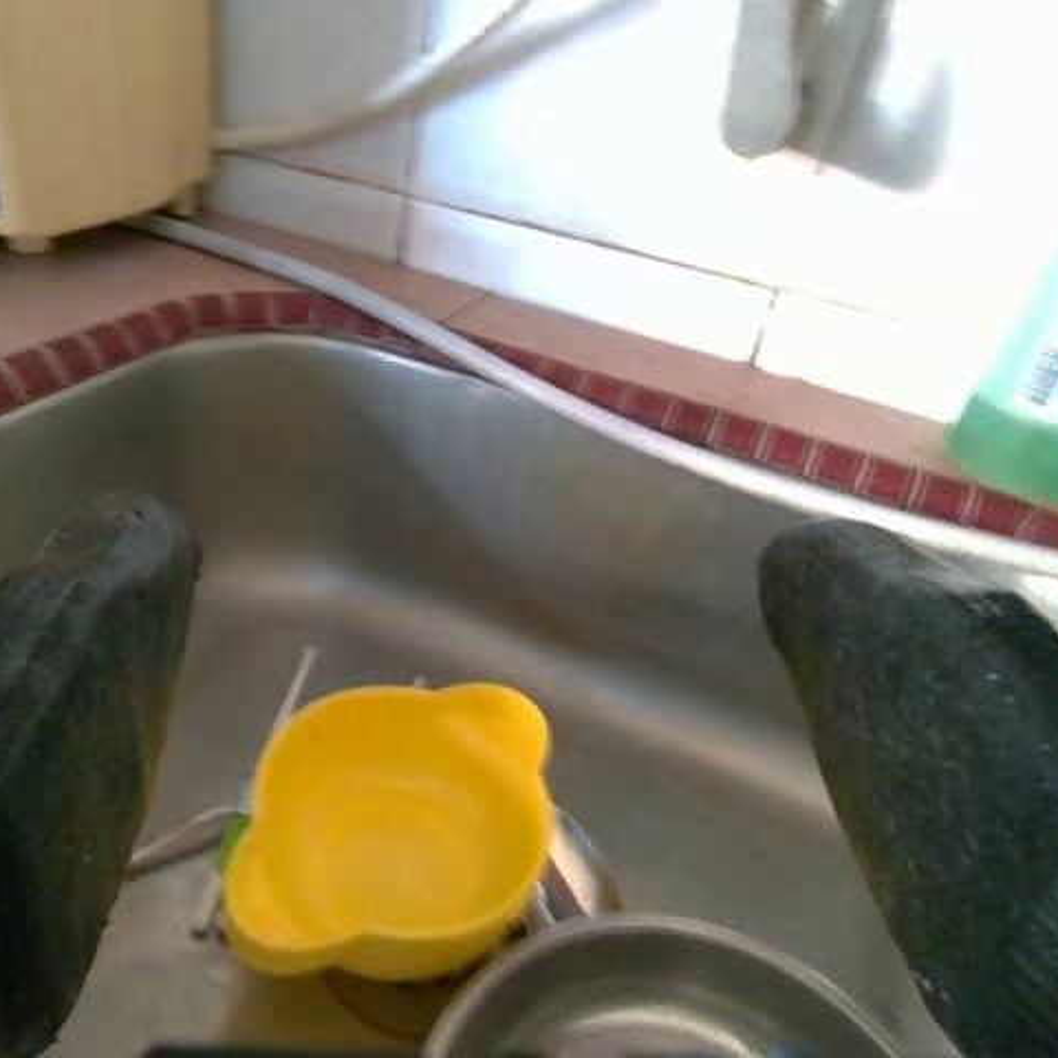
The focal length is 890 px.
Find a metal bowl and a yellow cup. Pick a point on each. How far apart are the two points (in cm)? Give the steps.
Metal bowl: at (657, 992), depth ≈ 29.3 cm
Yellow cup: at (386, 849), depth ≈ 30.7 cm
Offset across the image ≈ 10.1 cm
Depth offset = 30.7 - 29.3 = 1.4 cm
Straight-line distance = √(offset across the image² + depth offset²) = √(10.1² + 1.4²) = 10.2 cm
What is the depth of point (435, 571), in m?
0.426
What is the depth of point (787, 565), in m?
0.095
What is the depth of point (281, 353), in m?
0.400
